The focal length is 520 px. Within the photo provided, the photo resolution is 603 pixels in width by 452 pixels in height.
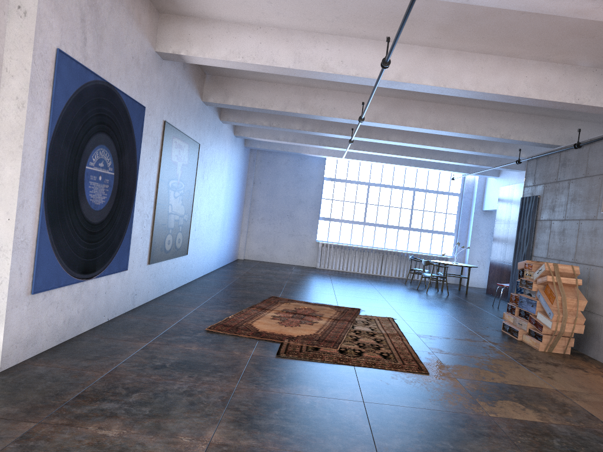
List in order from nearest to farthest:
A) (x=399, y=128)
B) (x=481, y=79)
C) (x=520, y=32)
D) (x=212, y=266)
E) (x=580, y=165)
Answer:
(x=520, y=32) → (x=481, y=79) → (x=580, y=165) → (x=399, y=128) → (x=212, y=266)

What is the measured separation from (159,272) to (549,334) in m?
6.01

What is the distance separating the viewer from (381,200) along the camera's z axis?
56.7 ft

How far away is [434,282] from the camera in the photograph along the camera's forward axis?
17.0 metres

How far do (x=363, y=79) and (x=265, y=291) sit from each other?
491cm

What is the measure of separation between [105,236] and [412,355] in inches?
152

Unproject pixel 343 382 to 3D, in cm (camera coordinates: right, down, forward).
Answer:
(19, 139, 498)

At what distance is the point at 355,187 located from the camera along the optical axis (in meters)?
17.3

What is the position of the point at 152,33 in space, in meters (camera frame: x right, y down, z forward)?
(-2.19, -2.61, 6.69)

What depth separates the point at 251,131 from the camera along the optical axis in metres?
13.5

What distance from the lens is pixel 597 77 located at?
695 cm

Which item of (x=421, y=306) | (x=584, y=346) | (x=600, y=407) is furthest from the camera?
(x=421, y=306)

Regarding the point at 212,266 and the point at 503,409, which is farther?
the point at 212,266

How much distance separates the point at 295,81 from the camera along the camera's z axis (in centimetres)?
942

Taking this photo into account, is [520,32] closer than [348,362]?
No

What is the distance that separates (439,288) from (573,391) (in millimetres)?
9413

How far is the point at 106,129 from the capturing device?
5594 mm

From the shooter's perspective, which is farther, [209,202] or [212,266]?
[212,266]

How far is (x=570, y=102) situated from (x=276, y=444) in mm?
5953

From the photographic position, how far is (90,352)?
16.3 ft

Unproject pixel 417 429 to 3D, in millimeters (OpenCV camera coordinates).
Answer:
(717, 1475, 3992)

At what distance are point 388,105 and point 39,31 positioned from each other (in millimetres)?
6638

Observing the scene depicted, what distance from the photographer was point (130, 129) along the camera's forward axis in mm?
6285
